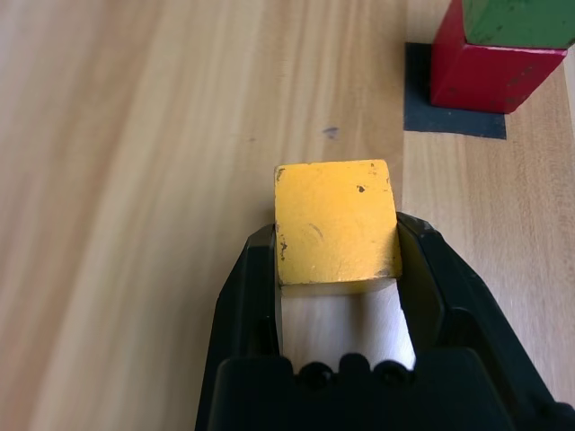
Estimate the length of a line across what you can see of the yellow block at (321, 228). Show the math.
Real size ~ 3.9 cm
Edge pixels: (276, 231), (396, 224)
Size in pixels = sqrt((396 - 276)**2 + (231 - 224)**2) = 120 px
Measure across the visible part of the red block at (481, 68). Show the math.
Real size ~ 5.4 cm
Edge pixels: (433, 46), (531, 92)
Size in pixels = sqrt((531 - 433)**2 + (92 - 46)**2) = 108 px
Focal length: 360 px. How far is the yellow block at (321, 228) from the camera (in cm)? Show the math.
Distance from the camera = focal length * real size / size in pixels = 360 * 3.9 / 120 = 11.7 cm
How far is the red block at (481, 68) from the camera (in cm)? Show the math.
Distance from the camera = focal length * real size / size in pixels = 360 * 5.4 / 108 = 18.0 cm
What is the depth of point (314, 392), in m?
0.057
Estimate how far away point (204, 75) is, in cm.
19.2
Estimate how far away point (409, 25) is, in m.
0.202
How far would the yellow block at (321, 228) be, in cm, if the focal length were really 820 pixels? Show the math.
Distance from the camera = focal length * real size / size in pixels = 820 * 3.9 / 120 = 26.6 cm
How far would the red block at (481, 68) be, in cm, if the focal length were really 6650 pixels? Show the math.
Distance from the camera = focal length * real size / size in pixels = 6650 * 5.4 / 108 = 332.5 cm
